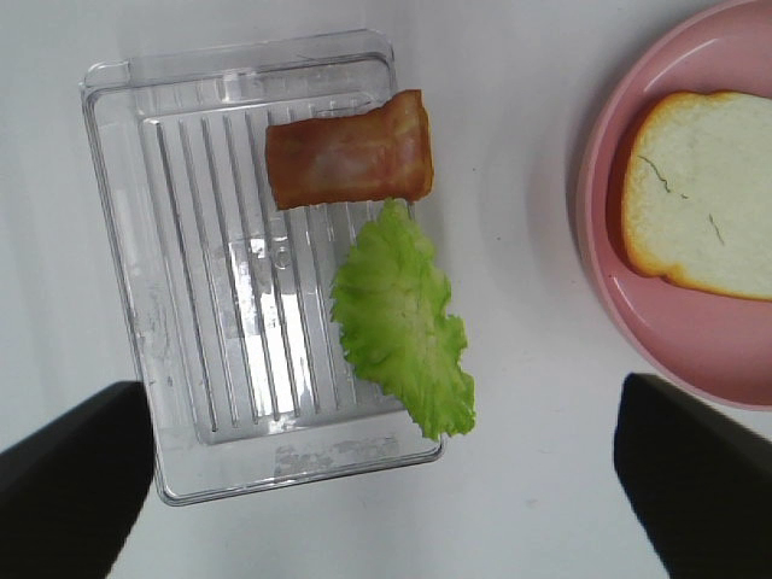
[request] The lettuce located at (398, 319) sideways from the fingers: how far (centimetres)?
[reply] Just about 1.0 centimetres right.
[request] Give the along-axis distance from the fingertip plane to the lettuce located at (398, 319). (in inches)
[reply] Still 6.7 inches.
